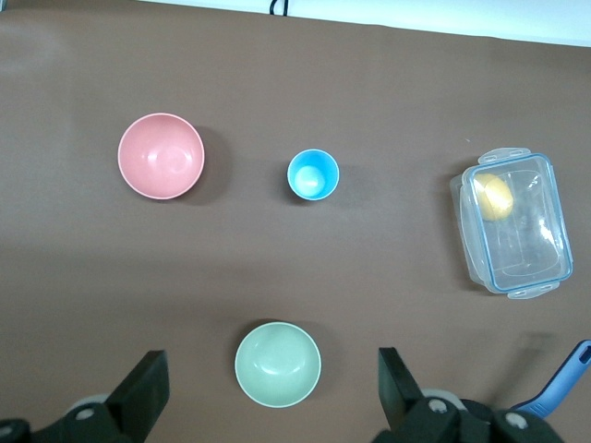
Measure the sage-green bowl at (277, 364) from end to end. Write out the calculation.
Actual span ~ 13.7 cm
Edge pixels: (247, 395), (309, 334)
Apparent span = sqrt((309 - 247)**2 + (395 - 334)**2) = 87 px
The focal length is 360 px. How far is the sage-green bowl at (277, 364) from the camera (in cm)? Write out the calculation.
Depth = focal length * actual span / apparent span = 360 * 13.7 / 87 = 56.7 cm
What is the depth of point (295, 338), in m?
0.599
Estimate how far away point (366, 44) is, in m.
0.617
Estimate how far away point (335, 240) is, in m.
0.613
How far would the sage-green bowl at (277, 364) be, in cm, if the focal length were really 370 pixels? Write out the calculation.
Depth = focal length * actual span / apparent span = 370 * 13.7 / 87 = 58.3 cm
